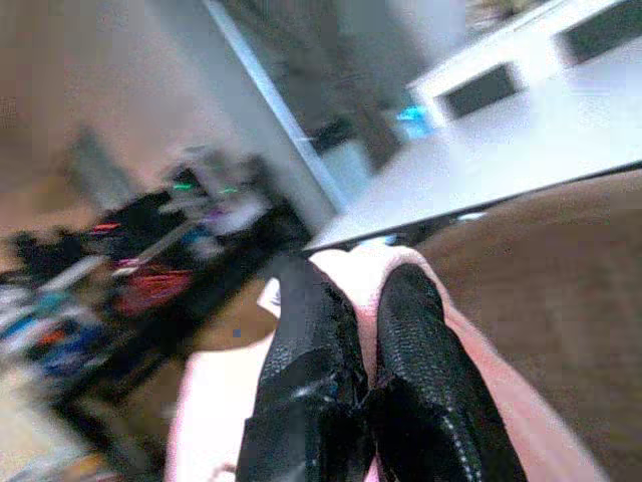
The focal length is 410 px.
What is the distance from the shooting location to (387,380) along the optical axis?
0.064 meters

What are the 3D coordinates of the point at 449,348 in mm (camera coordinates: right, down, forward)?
(20, 17, 64)

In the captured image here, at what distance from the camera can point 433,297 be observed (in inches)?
2.98

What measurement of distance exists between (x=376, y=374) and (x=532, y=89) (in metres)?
1.139

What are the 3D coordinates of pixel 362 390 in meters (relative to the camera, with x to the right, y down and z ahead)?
(0.006, 0.023, 0.063)

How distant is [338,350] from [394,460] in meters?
0.018

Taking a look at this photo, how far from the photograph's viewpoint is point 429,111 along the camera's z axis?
4.088ft

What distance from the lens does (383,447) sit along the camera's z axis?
6.4 cm

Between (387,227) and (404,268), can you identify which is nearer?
(404,268)

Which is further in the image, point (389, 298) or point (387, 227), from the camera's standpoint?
point (387, 227)

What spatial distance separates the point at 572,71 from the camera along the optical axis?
37.71 inches

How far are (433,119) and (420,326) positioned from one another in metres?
1.283

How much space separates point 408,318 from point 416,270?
0.057 feet

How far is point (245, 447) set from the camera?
0.202 feet

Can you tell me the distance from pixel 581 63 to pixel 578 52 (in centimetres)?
2.8

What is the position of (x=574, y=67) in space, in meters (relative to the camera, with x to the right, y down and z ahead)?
(0.603, -0.412, 0.971)

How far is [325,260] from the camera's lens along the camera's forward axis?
90 mm

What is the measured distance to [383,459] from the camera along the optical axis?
2.54 inches

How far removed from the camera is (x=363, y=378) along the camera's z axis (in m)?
0.064
